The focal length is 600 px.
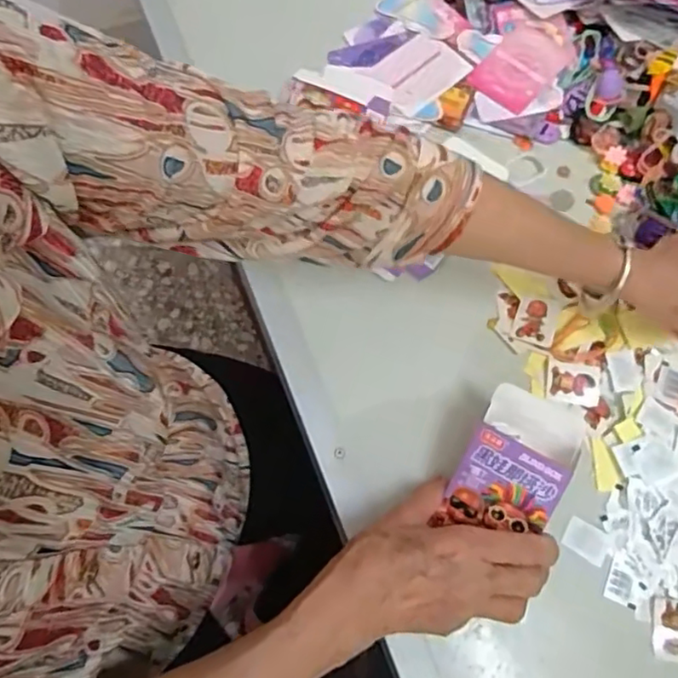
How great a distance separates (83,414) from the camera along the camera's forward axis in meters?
0.304

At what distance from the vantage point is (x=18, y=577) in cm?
26.1

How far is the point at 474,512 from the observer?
1.312ft

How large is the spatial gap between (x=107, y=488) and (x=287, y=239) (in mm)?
176

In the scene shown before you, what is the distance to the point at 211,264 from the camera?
1176mm

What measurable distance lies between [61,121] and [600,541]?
426 millimetres

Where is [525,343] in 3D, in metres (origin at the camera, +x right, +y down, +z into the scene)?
(0.149, 0.004, 0.480)

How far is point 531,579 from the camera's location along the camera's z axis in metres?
0.371

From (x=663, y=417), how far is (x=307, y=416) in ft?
0.888

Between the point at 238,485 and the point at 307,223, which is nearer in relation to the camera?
the point at 307,223

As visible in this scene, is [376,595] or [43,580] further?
[376,595]

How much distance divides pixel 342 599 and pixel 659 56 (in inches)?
20.18

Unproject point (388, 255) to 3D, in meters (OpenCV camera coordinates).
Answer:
(0.033, -0.055, 0.398)

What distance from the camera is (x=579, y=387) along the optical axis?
0.469m

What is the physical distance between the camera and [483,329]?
489 mm

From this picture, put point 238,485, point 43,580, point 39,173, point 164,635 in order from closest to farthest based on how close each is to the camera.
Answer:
point 39,173 < point 43,580 < point 164,635 < point 238,485

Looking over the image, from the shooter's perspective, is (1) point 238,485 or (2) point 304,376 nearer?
(2) point 304,376

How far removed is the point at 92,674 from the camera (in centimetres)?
34.5

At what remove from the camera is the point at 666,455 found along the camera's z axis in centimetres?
44.4

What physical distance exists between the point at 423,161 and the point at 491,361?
0.192 metres

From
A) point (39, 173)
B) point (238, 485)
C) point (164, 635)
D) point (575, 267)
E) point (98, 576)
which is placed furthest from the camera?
point (238, 485)

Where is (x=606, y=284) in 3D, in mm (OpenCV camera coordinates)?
(176, -36, 398)

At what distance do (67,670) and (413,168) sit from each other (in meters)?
0.328
